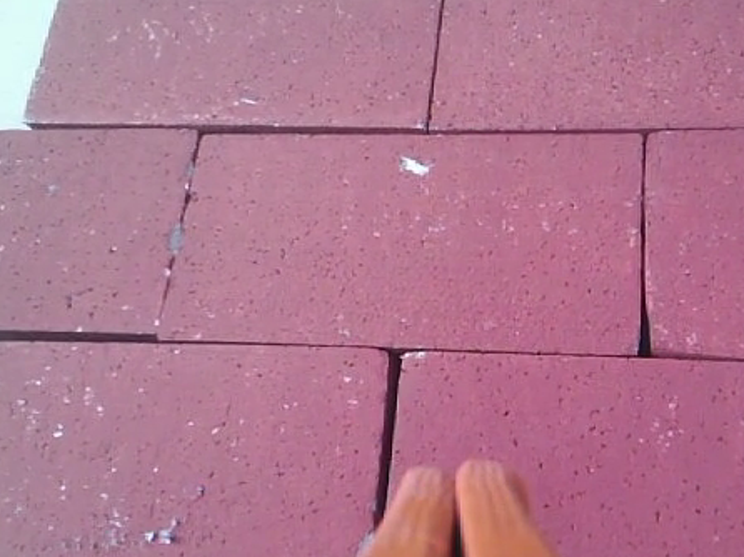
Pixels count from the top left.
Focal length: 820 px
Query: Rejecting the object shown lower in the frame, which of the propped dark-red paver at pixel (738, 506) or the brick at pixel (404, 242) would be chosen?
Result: the brick
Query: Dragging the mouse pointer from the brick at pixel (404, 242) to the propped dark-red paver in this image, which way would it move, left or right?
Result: right
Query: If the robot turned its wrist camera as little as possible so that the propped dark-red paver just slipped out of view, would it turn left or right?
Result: left
